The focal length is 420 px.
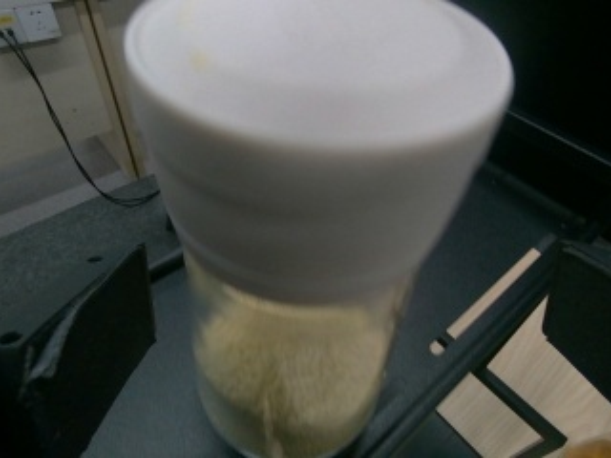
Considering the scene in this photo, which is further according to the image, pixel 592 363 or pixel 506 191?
pixel 506 191

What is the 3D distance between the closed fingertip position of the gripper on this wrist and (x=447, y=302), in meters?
0.115

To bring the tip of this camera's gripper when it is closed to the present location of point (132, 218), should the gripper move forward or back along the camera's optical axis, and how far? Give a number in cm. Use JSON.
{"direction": "forward", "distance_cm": 138.2}

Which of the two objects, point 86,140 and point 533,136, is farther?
point 86,140

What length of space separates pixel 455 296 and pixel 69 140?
166.5 centimetres

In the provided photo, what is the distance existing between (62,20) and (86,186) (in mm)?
595

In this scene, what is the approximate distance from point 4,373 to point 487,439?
492 millimetres

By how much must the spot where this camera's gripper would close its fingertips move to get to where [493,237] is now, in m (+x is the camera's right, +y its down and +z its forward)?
(0.099, -0.003, 0.125)

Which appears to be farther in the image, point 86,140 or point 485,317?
point 86,140

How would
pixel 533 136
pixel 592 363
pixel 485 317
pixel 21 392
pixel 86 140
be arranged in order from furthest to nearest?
pixel 86 140 > pixel 533 136 > pixel 485 317 > pixel 592 363 > pixel 21 392

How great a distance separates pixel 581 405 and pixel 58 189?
67.70 inches

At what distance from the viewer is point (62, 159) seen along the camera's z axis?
170.0 centimetres

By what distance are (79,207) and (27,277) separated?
0.325m

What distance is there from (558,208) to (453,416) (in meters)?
0.292

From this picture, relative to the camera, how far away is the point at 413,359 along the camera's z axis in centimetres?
18.6

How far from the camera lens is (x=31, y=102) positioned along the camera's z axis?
1386mm

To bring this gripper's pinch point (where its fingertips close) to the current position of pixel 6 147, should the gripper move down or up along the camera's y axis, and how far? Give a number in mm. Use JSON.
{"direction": "up", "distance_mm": 290}

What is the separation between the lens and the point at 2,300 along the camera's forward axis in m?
1.243

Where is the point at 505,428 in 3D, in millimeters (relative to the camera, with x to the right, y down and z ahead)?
(217, 217, 447)

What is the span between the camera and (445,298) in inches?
8.18

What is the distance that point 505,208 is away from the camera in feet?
0.844

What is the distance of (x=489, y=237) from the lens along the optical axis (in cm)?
23.9

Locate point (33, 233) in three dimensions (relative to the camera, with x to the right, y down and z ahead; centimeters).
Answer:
(-94.2, 1.7, 142.7)

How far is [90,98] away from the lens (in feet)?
4.838

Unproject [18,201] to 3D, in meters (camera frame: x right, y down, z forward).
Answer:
(-1.065, -0.103, 1.527)

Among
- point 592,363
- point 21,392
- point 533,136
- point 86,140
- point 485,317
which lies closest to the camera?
point 21,392

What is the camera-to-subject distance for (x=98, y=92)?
1484mm
